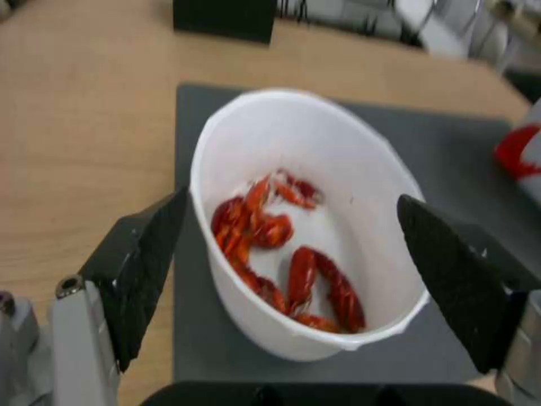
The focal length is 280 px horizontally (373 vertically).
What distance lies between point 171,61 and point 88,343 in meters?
0.495

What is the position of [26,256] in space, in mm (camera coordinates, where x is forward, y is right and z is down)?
(264, -237, 39)

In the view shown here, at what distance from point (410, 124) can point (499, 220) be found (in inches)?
8.00

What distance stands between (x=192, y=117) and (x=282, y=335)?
0.982 ft

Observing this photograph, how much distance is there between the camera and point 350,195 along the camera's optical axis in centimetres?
34.4

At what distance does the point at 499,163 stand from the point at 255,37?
0.551m

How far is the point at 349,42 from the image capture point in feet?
2.362

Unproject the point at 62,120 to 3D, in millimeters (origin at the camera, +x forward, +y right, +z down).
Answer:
(360, -276, -82)

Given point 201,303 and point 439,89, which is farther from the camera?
point 439,89

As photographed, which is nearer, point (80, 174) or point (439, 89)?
point (80, 174)

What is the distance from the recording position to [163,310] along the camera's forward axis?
0.268 m

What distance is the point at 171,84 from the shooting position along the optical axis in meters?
0.453

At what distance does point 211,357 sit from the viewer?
25.6cm

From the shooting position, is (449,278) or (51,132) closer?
(449,278)

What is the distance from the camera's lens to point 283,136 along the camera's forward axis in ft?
1.139

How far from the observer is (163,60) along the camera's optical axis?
0.485 meters

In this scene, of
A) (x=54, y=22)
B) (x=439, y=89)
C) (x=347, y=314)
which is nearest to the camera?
(x=347, y=314)

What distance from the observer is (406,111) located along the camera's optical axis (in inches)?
23.25

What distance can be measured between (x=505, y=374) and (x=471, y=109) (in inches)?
30.58

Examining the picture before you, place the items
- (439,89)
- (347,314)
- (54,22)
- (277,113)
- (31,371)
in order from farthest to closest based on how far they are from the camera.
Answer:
1. (439,89)
2. (54,22)
3. (277,113)
4. (347,314)
5. (31,371)

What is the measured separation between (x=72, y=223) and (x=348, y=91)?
51.4 centimetres

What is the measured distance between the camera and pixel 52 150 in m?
0.333

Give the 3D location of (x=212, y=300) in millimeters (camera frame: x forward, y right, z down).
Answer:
(283, -59, 75)
